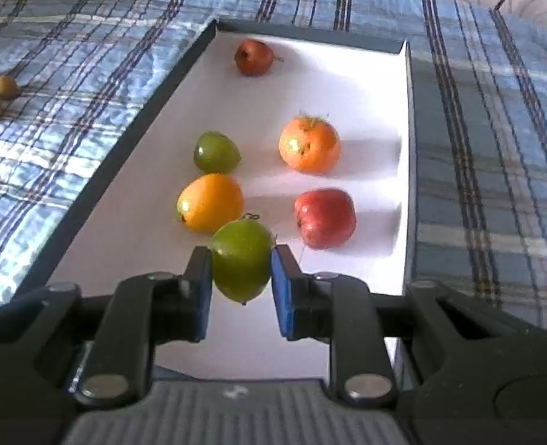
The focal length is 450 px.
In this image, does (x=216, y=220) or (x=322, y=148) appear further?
(x=322, y=148)

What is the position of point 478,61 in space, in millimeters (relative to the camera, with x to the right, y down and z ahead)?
(211, -154, 402)

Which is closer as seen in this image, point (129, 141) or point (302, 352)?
point (302, 352)

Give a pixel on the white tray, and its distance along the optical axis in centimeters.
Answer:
[352, 66], 36.6 centimeters

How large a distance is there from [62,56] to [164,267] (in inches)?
11.75

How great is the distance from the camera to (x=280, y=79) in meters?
0.369

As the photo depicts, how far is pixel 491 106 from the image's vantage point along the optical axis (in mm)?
358

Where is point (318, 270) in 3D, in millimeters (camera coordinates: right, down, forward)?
(25, 27, 248)

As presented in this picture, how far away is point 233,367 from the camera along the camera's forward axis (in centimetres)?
21.4

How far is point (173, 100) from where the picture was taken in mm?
315

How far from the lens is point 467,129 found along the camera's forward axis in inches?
13.24

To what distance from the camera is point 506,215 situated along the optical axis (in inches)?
11.01

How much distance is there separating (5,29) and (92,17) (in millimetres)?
127

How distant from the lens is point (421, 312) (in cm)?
8.1

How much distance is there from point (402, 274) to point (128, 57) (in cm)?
33.4

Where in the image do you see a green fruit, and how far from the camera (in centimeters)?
(241, 269), 13.8 centimeters

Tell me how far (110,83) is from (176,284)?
1.091ft

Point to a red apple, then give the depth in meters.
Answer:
[325, 217], 0.240 meters

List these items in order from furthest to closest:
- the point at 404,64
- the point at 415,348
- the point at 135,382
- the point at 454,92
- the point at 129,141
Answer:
the point at 454,92
the point at 404,64
the point at 129,141
the point at 415,348
the point at 135,382

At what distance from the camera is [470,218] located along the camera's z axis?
0.914ft
